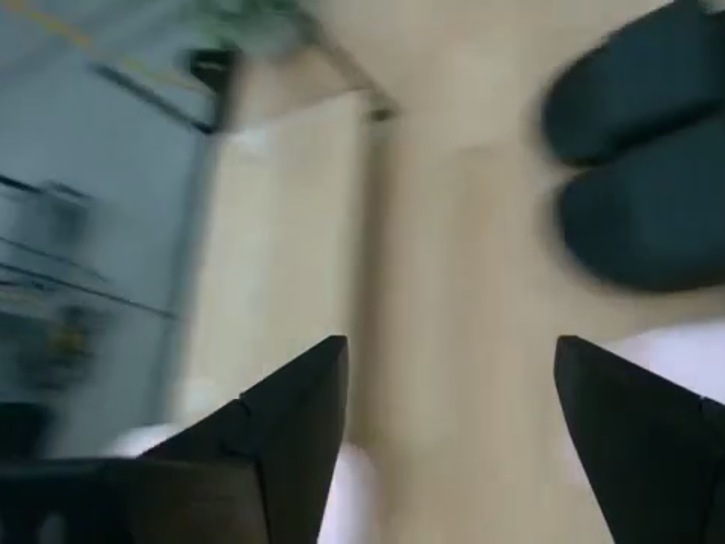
Please determine how far apart the black slides at 724,151 and pixel 268,448 are. (Unit: cm) Tell me briefly.
Answer:
They're about 31.1 cm apart.
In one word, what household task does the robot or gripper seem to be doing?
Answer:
tidying
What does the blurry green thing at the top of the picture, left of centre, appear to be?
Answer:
a plant
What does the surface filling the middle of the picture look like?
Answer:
light wood-coloured floor
